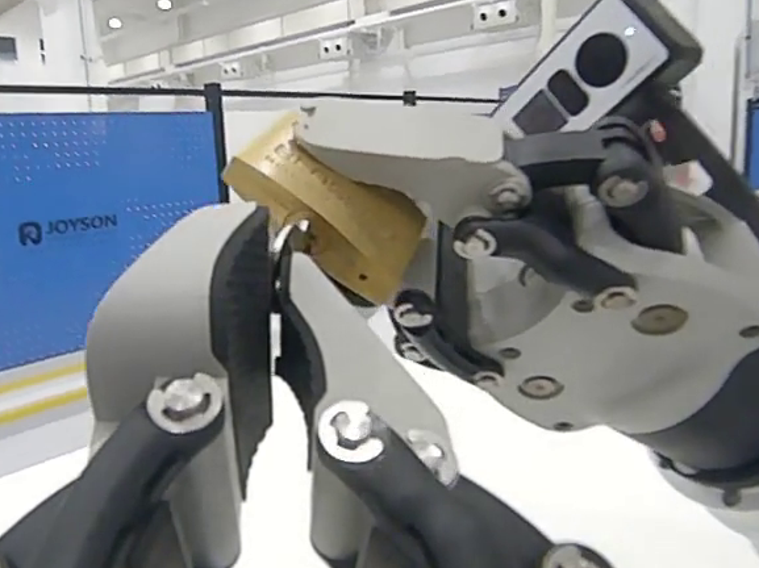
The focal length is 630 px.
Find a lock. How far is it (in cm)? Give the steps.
Location: (342, 213)
Endpoints: (246, 146), (406, 266)
Size in the image = sqrt((406 - 246)**2 + (266 - 146)**2) = 200 px
Real size ~ 4.6 cm
Depth = focal length * real size / size in the image = 630 * 4.6 / 200 = 14.5 cm
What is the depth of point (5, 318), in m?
2.178
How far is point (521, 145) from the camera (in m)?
0.145
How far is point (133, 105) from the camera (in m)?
2.498
